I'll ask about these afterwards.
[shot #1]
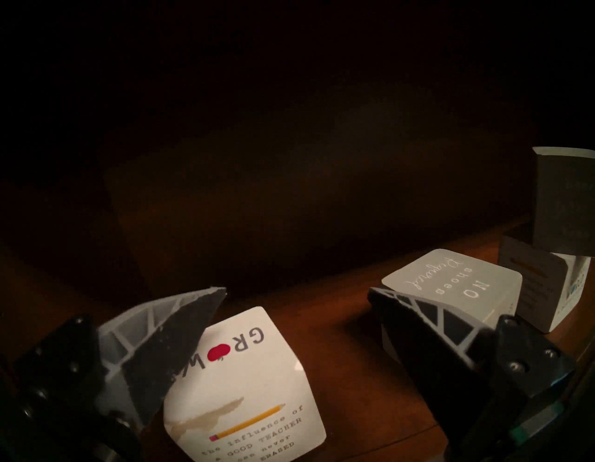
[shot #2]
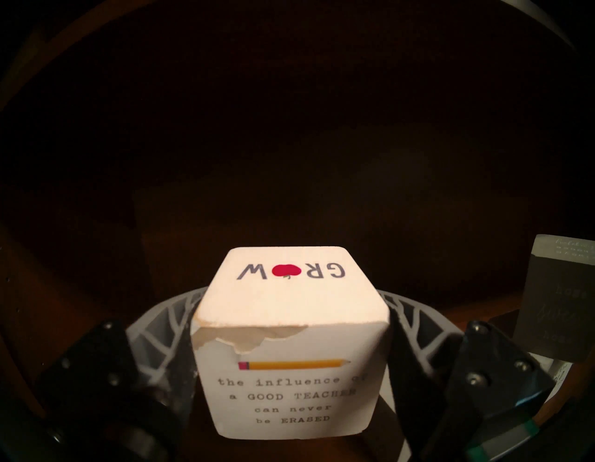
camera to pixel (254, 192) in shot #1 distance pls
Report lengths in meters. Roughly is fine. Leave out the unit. 0.34
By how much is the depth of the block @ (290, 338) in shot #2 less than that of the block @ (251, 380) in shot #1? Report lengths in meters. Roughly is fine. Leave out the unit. 0.03
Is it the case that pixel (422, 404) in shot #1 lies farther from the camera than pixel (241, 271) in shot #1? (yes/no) No.
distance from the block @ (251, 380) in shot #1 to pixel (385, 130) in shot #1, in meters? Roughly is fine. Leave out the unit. 0.36
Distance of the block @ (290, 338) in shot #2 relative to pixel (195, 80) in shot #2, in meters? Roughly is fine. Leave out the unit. 0.32
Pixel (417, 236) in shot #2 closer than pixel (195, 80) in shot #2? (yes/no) No.
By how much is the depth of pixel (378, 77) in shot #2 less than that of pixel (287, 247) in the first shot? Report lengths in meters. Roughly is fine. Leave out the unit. 0.09
